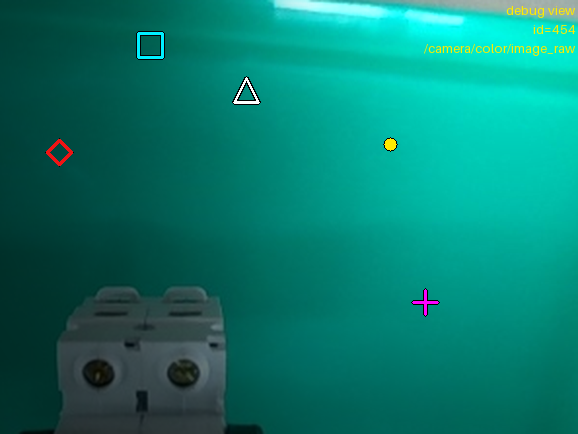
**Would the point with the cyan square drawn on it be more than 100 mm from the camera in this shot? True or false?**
true

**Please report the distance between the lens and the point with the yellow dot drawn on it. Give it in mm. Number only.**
264

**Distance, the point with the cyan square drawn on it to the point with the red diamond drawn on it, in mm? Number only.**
49

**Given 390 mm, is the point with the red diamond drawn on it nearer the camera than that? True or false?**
true

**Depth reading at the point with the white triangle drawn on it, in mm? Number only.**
251

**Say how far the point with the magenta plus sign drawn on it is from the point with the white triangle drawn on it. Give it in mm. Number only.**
103

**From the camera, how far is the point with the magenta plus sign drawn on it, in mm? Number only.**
286

